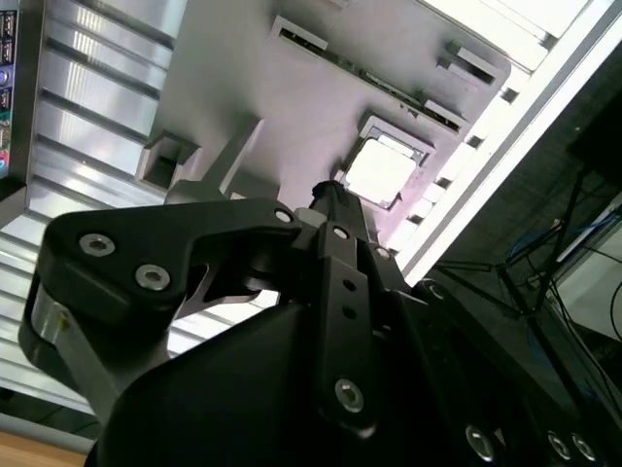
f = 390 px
Of the point at x=378, y=168 and the point at x=145, y=285, the camera is closer to the point at x=145, y=285.
The depth of the point at x=397, y=111 is 28.3 centimetres.
Between the point at x=252, y=188 and the point at x=83, y=244, the one closer to the camera is the point at x=83, y=244.
The point at x=101, y=254 appears at a camera distance of 7.5 centimetres.
In this image, the depth of the point at x=55, y=347 is roughly 8.3 centimetres.
